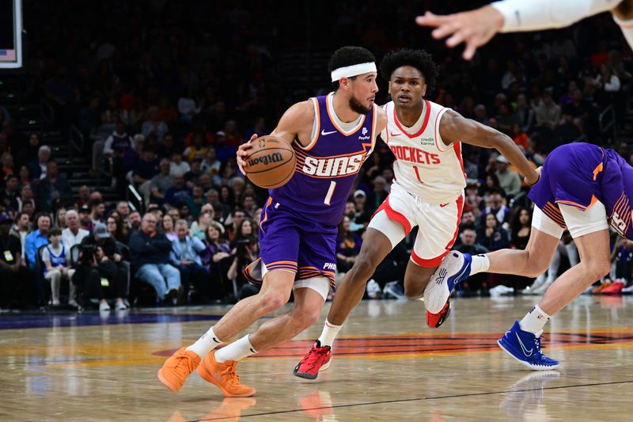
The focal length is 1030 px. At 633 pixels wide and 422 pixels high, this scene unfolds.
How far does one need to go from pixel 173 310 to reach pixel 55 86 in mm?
7797

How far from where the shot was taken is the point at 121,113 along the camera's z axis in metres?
19.1

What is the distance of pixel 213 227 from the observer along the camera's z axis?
14.7m

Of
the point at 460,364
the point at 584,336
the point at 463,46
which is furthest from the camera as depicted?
the point at 463,46

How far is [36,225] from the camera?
1402cm

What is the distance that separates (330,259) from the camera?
235 inches

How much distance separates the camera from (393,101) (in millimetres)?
6883

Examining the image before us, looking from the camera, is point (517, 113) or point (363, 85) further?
point (517, 113)

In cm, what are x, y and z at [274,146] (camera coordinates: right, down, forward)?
(-23, -35, 560)

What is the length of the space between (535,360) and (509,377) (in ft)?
1.32

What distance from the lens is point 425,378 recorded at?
6121mm

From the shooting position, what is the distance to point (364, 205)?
16.5 meters

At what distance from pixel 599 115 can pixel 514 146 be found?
13110 millimetres

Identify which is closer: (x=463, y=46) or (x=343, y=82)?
(x=343, y=82)

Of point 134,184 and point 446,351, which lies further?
point 134,184

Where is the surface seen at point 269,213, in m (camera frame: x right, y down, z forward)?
(-0.27, 0.01, 6.00)

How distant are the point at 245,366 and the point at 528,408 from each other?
249 cm

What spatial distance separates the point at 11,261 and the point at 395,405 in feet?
31.3

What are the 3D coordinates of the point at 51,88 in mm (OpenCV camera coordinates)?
(-5014, -2317, 19453)

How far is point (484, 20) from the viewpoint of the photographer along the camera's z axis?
3.08 m

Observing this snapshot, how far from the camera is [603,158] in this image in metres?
6.80

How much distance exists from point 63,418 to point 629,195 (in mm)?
3906

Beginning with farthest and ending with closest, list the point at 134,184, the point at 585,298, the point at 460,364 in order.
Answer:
the point at 134,184
the point at 585,298
the point at 460,364
